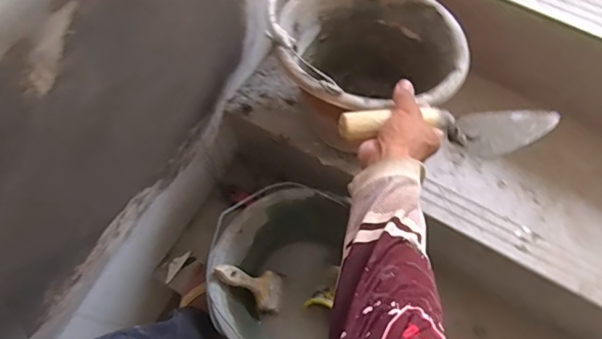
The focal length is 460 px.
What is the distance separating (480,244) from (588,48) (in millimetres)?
322

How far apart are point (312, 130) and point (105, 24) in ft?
1.165

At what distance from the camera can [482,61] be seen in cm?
71.6

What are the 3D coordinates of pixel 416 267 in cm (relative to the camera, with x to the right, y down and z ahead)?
(9.6, 8.1, 37.9)

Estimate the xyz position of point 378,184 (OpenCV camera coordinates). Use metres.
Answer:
(0.075, 0.015, 0.446)

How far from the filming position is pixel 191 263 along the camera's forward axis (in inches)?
33.52

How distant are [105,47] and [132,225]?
1.013 feet

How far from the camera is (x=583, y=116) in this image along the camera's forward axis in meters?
0.706

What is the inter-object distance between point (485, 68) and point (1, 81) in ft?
2.090

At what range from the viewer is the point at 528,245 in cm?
67.9

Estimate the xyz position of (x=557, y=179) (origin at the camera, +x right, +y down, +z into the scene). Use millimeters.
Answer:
(408, 15, 720)

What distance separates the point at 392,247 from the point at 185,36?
14.63 inches

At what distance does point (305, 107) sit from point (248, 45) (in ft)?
0.449

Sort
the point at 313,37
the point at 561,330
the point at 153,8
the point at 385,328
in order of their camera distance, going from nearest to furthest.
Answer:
the point at 385,328, the point at 153,8, the point at 313,37, the point at 561,330

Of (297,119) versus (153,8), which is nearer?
(153,8)

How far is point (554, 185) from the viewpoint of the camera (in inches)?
28.27

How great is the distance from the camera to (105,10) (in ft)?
1.493

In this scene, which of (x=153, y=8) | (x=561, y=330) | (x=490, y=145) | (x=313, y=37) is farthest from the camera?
(x=561, y=330)

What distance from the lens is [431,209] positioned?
2.269ft

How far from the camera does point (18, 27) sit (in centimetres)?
38.3

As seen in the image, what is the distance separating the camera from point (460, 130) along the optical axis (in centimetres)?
57.5

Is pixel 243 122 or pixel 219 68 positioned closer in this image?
pixel 219 68

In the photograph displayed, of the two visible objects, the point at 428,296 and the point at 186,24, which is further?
the point at 186,24
